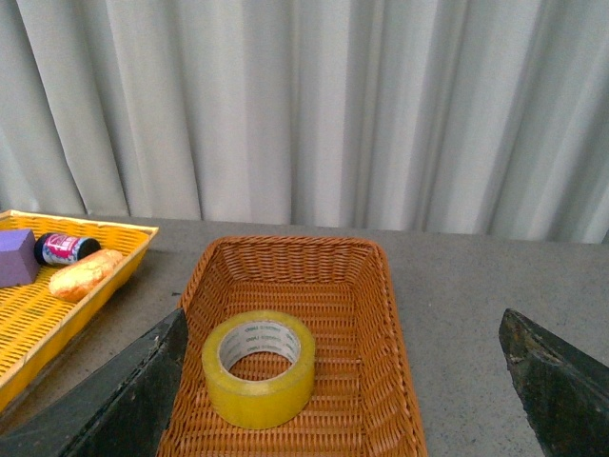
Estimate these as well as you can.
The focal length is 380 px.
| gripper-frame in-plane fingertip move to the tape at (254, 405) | Left by 5.2 cm, then down by 22.3 cm |
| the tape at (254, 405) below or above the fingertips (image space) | Below |
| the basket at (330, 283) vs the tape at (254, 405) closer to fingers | The tape |
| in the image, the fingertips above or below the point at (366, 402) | Above |
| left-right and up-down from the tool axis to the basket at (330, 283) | Right by 2.7 cm, then down by 26.1 cm |
